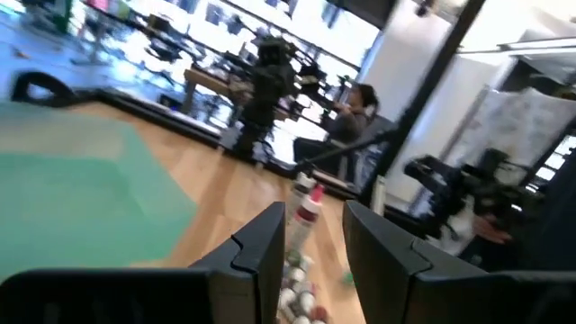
In terms of distance from the camera, does the surface at column 340, row 59 exceed the surface at column 86, row 218?
yes
Depth reading at the surface at column 517, row 102, in inches?
99.6 in
Looking at this photo, what's the depth of the surface at column 268, row 107, in inches?
27.4 in
Which is the more distant of the surface at column 472, row 50 and the surface at column 157, row 224?
the surface at column 472, row 50
Depth reading at the surface at column 168, row 119, in inches?
27.7 in
Give the 3D distance separating the surface at column 340, row 59 and the surface at column 86, row 218. [inches]
147.8 in
How far would I have to move to get from the surface at column 157, row 224 to the surface at column 168, row 119 in a straight line, in inches?
15.9 in
